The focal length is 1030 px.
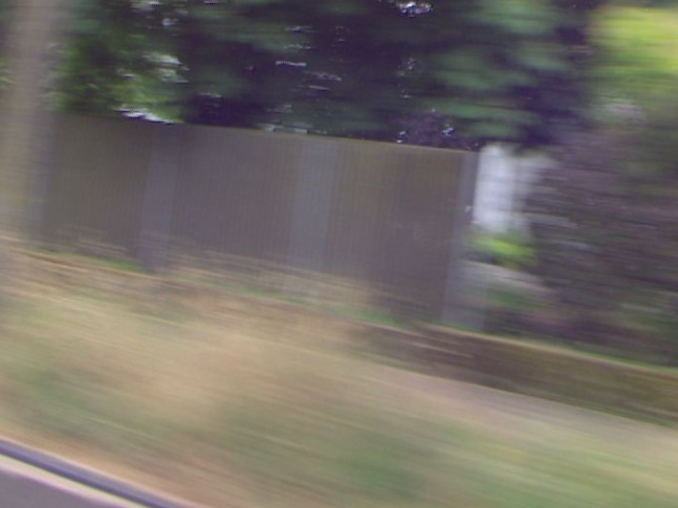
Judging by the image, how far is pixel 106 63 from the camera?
1852 centimetres

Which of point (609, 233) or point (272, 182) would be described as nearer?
point (609, 233)

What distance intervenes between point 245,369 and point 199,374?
0.49 metres

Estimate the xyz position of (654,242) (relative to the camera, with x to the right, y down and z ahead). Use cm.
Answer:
(257, -9, 824)

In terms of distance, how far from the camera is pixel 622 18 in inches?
382

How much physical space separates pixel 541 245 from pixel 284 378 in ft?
12.3

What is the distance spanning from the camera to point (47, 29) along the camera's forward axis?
24.9ft

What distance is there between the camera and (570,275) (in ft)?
28.7

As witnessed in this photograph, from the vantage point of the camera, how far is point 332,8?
418 inches

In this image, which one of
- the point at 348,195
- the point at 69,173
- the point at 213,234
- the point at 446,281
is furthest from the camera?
the point at 69,173

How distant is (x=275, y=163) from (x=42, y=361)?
14.5ft

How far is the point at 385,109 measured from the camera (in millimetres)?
11547

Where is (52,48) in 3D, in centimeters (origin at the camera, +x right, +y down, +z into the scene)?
(-206, -143, 765)

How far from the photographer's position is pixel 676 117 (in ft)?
27.4

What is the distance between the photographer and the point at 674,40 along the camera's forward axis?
9.84 m

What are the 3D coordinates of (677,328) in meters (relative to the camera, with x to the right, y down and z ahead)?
(2.76, 0.59, 8.25)

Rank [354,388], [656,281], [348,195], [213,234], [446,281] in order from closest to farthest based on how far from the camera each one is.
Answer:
[354,388] < [656,281] < [446,281] < [348,195] < [213,234]

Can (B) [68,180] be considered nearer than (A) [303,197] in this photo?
No

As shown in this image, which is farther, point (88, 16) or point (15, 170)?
point (88, 16)

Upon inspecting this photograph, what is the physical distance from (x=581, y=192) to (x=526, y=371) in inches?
60.2

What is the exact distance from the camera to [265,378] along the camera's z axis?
5.77 metres

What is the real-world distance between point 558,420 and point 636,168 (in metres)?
2.18

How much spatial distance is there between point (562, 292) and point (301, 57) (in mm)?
4374
